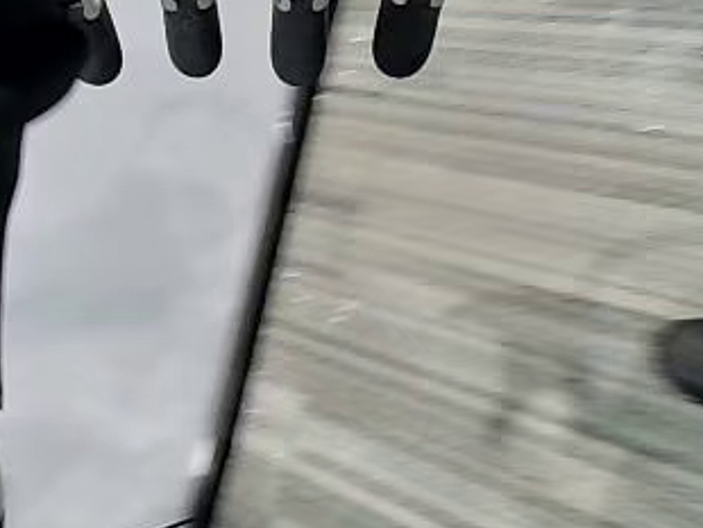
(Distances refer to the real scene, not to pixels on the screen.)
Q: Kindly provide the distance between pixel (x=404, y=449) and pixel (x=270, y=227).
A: 264 mm
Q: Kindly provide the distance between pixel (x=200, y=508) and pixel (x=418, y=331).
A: 270 mm
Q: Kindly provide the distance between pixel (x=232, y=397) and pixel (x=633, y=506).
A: 348 mm
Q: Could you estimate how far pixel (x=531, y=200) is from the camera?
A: 692 mm
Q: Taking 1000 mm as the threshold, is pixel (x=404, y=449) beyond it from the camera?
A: no
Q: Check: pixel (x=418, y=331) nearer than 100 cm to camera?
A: yes
